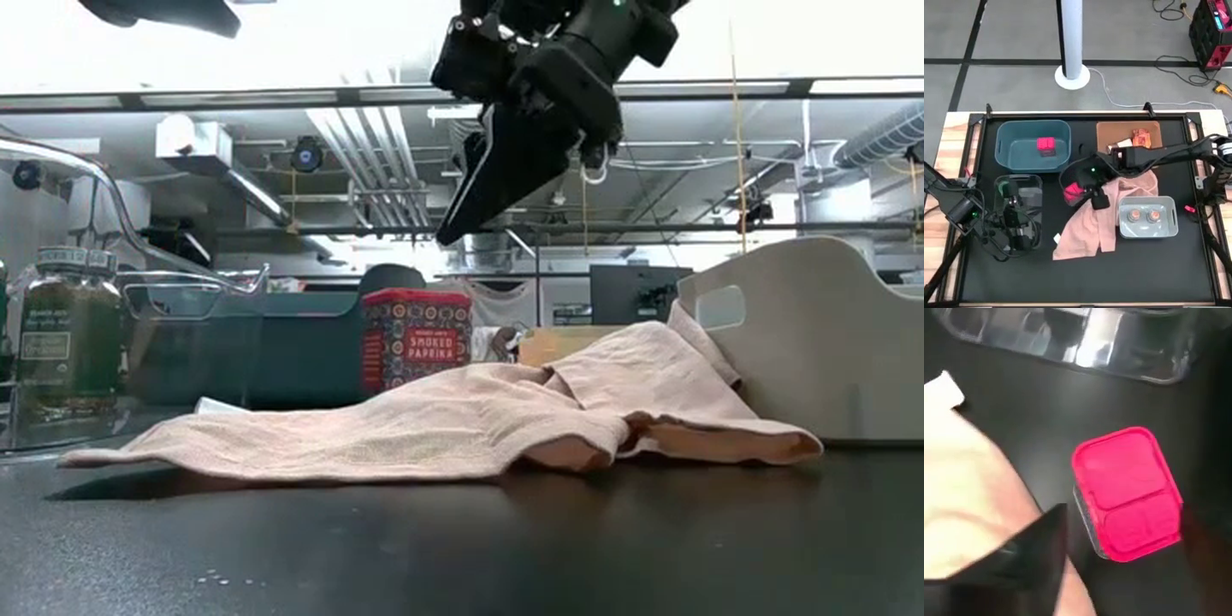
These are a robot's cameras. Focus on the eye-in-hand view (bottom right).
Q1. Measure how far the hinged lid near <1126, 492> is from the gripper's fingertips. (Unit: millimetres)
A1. about 38 millimetres

